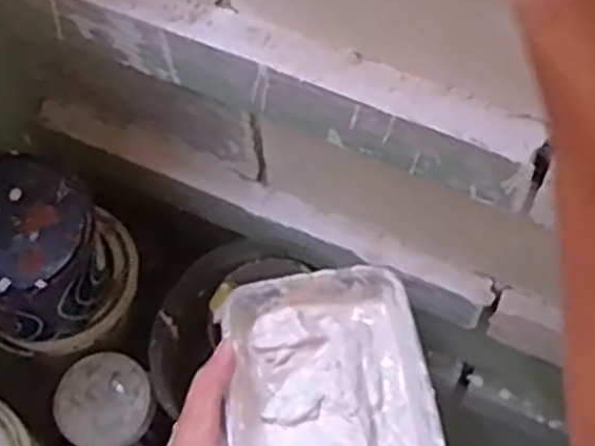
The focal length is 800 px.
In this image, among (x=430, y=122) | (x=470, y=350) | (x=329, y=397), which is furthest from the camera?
(x=470, y=350)

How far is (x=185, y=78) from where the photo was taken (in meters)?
0.717

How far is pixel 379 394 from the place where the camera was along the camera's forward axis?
19.02 inches

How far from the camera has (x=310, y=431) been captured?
47.2 cm

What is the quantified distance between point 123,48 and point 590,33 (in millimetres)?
516

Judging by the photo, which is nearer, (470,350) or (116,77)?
(116,77)

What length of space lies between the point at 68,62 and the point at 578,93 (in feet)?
2.277

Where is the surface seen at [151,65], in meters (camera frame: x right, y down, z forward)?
(-0.130, -0.141, 0.715)

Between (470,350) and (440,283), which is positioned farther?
(470,350)

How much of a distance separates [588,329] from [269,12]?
0.424 m

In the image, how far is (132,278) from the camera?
93.5cm

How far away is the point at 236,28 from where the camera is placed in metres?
0.657

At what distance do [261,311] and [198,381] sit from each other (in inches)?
3.03

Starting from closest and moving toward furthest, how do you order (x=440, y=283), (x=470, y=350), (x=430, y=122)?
(x=430, y=122), (x=440, y=283), (x=470, y=350)

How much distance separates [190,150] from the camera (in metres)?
0.915

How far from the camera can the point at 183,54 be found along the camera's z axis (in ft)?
2.252

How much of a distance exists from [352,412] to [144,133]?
0.542 meters

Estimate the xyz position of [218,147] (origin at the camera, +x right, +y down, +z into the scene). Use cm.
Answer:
(-8.8, -8.5, 89.4)

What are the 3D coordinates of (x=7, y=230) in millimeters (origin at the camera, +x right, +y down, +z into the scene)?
(-275, 7, 775)

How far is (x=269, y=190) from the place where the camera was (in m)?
0.905

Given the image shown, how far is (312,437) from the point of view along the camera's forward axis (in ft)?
1.538

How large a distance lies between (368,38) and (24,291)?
38.8cm
